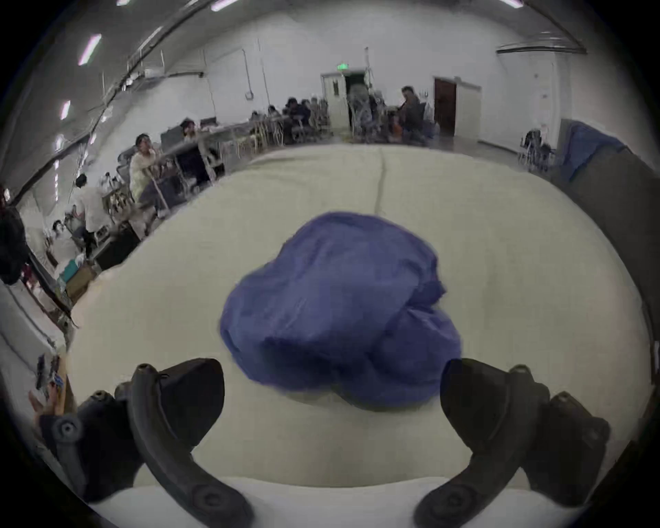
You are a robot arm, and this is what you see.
<question>Can you tell how far the spot at (x=497, y=259) is from the camera (cm)? No need to be exact. Digits only.</question>
<answer>25</answer>
<question>Is distance camera to the spot at (x=247, y=260) smaller than 20 centimeters? Return a boolean.</question>
<answer>False</answer>
<question>Going by depth from the camera, is the spot at (x=251, y=264) the nearer one relative to the spot at (x=468, y=200)? Return a boolean.</question>
<answer>True</answer>
<question>What distance separates the spot at (x=239, y=221) from the camera (cm)? No need to be exact. Digits only.</question>
<answer>42</answer>
<question>Range to the spot at (x=190, y=333) (cm)? No need to be exact. Digits only.</question>
<answer>22</answer>
